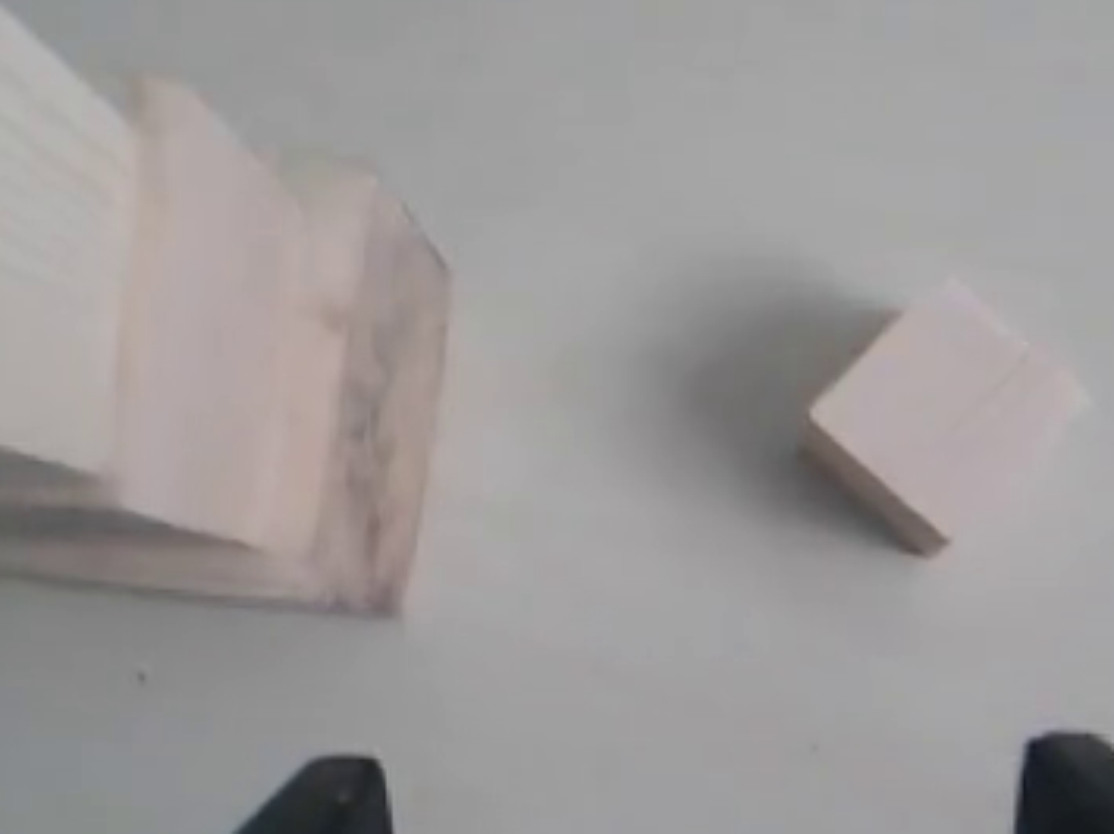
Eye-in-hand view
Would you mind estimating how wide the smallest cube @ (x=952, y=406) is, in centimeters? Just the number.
4.4
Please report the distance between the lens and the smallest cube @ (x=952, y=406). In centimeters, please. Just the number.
29.8
